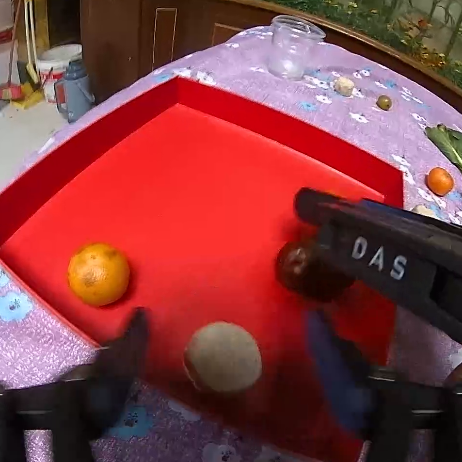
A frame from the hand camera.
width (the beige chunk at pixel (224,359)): 32 millimetres
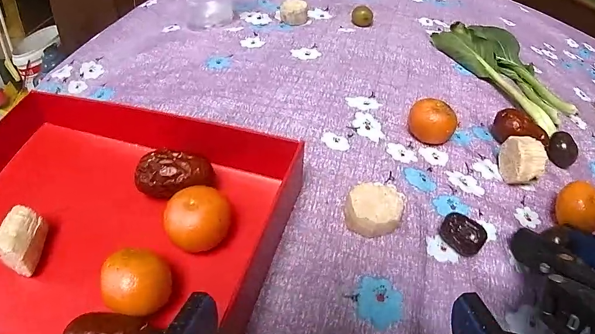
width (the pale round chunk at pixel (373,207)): 31 millimetres
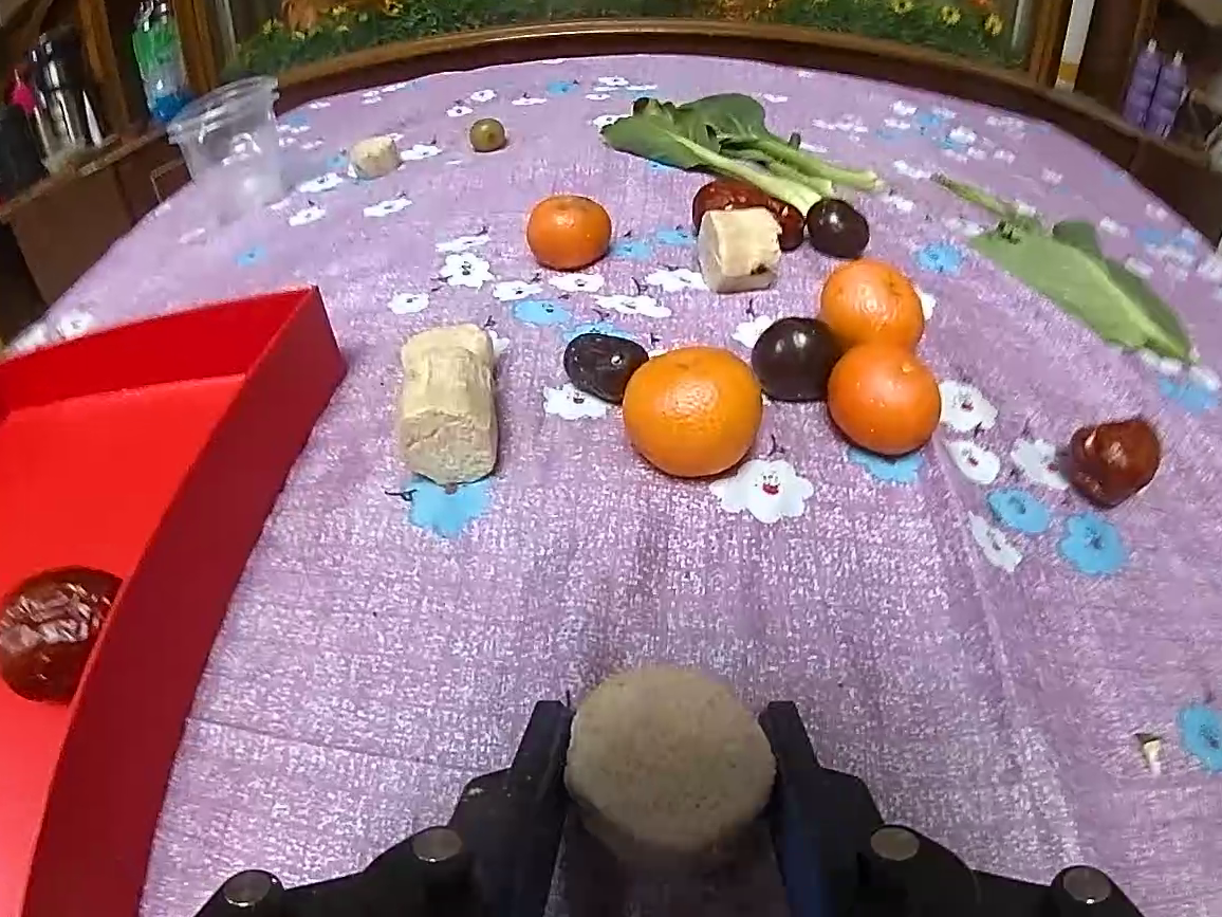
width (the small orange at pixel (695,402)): 35 millimetres
